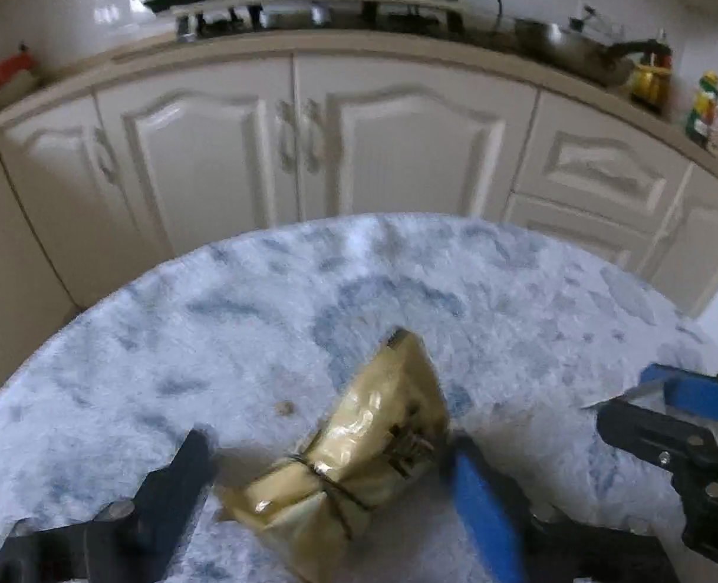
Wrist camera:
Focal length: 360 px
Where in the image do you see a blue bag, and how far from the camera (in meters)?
This image doesn't seem to have a blue bag in it.
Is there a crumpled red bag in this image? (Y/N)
N
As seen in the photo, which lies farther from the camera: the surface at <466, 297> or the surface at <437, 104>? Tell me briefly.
Farther: the surface at <437, 104>
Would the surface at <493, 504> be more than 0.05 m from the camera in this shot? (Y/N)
Y
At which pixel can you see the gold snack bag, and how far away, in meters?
<356, 460>, 0.09 m
